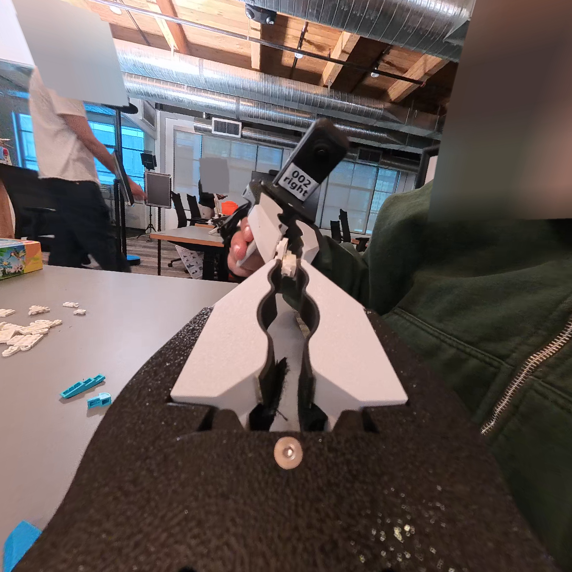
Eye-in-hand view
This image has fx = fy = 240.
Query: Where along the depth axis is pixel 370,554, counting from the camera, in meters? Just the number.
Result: 0.038
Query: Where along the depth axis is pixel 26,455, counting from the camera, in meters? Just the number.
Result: 0.164
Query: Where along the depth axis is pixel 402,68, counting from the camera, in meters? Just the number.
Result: 3.769
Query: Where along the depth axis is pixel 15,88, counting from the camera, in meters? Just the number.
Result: 3.891
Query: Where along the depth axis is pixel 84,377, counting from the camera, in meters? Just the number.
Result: 0.240
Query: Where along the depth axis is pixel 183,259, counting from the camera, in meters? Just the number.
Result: 2.671
